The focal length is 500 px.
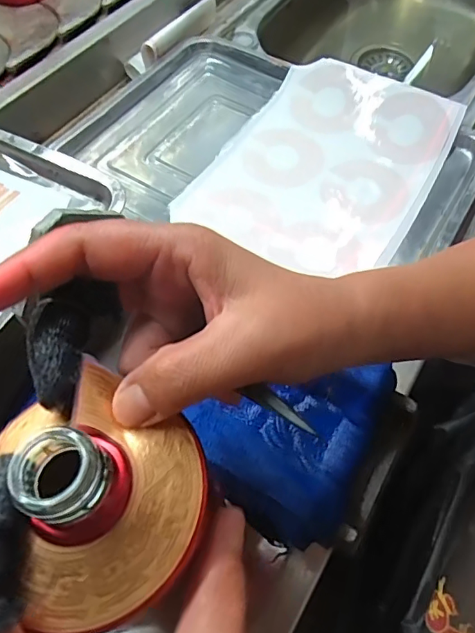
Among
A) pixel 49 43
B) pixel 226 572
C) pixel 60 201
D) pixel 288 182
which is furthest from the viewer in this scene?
pixel 49 43

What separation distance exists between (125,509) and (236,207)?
0.338m

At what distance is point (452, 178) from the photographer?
469 millimetres

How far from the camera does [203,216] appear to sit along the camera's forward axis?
17.81 inches

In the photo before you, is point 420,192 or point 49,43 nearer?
point 420,192

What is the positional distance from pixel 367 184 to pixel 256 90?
7.20 inches

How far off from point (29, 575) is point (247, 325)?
10.3 centimetres

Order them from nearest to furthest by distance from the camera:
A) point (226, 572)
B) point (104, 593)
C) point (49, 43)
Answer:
point (104, 593)
point (226, 572)
point (49, 43)

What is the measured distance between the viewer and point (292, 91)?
0.524 meters

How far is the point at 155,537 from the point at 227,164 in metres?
0.390

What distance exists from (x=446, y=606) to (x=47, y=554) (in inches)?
8.36

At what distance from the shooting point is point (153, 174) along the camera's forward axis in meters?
0.496

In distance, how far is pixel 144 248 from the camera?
0.183 m

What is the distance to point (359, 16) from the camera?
71.1cm

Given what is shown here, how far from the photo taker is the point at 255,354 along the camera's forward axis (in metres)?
0.173

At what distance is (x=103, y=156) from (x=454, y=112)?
35.9 centimetres

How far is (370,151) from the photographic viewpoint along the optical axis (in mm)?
491

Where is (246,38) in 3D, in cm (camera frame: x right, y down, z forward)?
(1.2, -35.4, 61.3)

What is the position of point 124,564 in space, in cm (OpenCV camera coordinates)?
(-3.5, 7.8, 16.3)

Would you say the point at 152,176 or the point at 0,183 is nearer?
the point at 0,183

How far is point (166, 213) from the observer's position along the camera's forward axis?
46.6 cm

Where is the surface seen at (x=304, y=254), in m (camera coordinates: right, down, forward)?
(0.061, -0.057, 0.445)

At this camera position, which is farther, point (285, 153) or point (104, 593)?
point (285, 153)
